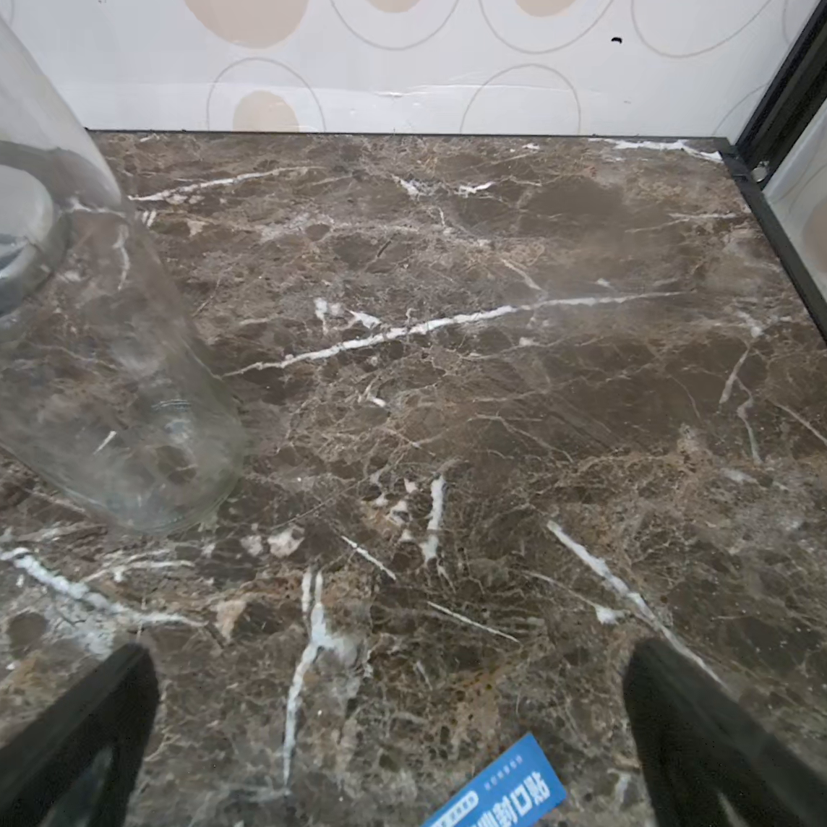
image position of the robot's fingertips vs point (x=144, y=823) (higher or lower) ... higher
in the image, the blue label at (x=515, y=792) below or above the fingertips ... below
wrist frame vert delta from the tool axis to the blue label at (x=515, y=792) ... down 10.7cm
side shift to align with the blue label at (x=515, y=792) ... right 4.3cm
